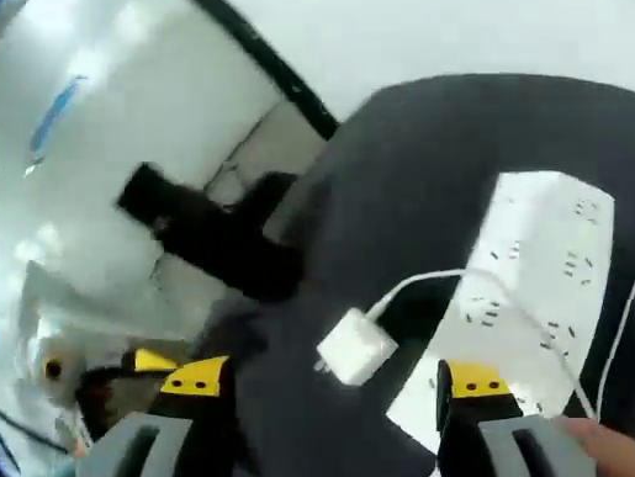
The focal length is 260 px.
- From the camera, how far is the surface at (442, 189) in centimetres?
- 23.3 centimeters.
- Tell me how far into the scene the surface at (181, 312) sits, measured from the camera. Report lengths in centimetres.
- 67.1 centimeters.
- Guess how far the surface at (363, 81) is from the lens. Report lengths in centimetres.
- 47.2 centimeters.
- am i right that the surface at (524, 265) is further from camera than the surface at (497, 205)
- No.
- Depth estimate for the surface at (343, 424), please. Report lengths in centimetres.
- 16.8 centimeters.
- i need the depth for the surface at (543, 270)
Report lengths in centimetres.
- 10.9 centimeters.
